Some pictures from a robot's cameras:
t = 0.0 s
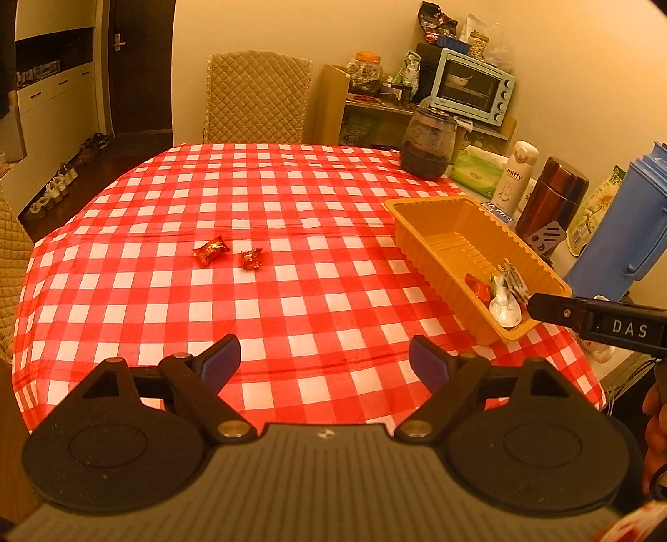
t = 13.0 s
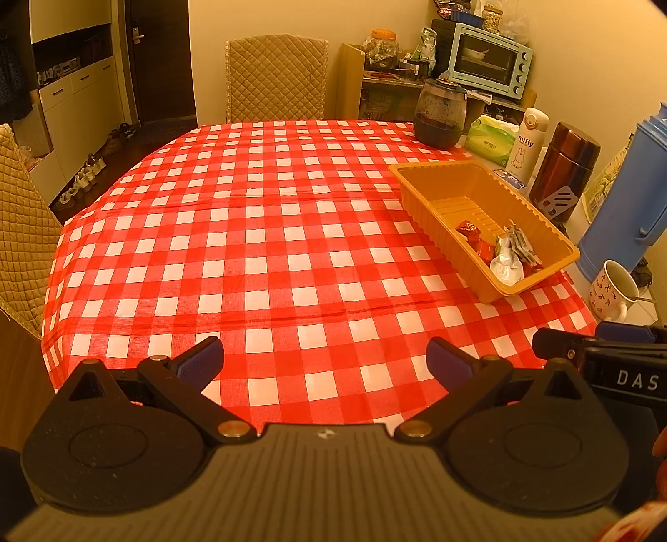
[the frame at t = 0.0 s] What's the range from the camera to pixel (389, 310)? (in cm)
roughly 38 centimeters
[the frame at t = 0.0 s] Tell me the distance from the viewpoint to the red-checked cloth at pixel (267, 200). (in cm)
roughly 52 centimeters
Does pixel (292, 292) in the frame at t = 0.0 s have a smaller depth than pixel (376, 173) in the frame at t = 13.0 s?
yes
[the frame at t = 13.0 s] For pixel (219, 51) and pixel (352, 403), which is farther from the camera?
pixel (219, 51)
